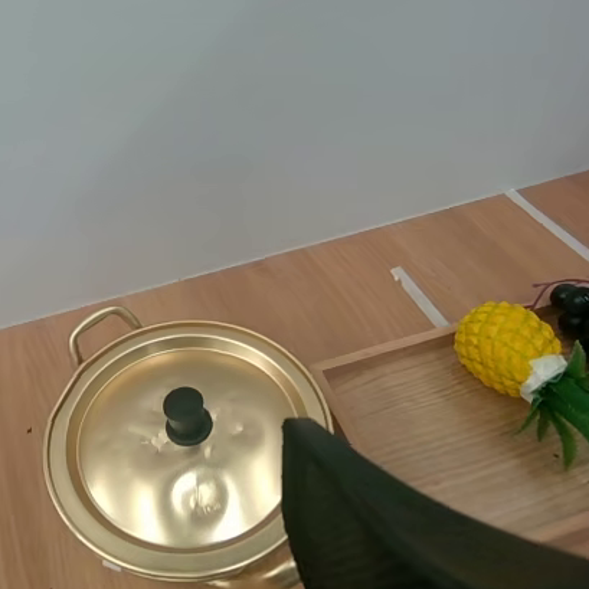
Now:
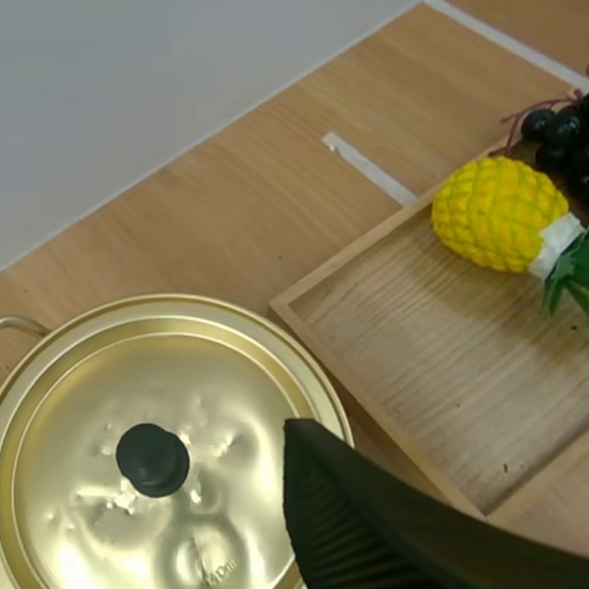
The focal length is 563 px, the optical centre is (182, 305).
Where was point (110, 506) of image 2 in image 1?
[146, 442]
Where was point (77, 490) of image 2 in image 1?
[127, 427]
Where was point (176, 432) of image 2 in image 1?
[208, 410]
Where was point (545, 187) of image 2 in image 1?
[544, 331]
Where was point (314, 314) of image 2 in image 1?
[342, 387]
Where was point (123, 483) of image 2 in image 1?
[161, 431]
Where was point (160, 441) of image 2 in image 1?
[193, 406]
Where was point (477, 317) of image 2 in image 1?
[474, 425]
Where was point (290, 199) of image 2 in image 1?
[350, 305]
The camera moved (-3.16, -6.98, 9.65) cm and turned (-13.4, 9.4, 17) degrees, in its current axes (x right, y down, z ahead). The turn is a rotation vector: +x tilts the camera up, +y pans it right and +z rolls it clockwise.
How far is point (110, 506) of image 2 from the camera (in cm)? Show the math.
In image 1: (146, 442)
Lens distortion: small
With the camera's turn undone = (146, 442) rotated by (13.4, -9.4, -17) degrees = (77, 329)
Disparity in y = 329 - 506 = -177 px
Pixels from centre = 329 - 305 = 24 px
Depth = (focal length * move down - pixels from centre * move ahead) / disparity = (563 * (-6.98) - 24 * 9.65) / (-177) = (-3929.74 - 231.6) / (-177) = -4161.34 / (-177) = 23.5 cm
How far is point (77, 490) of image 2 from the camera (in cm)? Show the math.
In image 1: (127, 427)
Lens distortion: small
With the camera's turn undone = (127, 427) rotated by (13.4, -9.4, -17) degrees = (54, 321)
Disparity in y = 321 - 490 = -169 px
Pixels from centre = 321 - 305 = 16 px
Depth = (focal length * move down - pixels from centre * move ahead) / disparity = (563 * (-6.98) - 16 * 9.65) / (-169) = (-3929.74 - 154.4) / (-169) = -4084.14 / (-169) = 24.2 cm
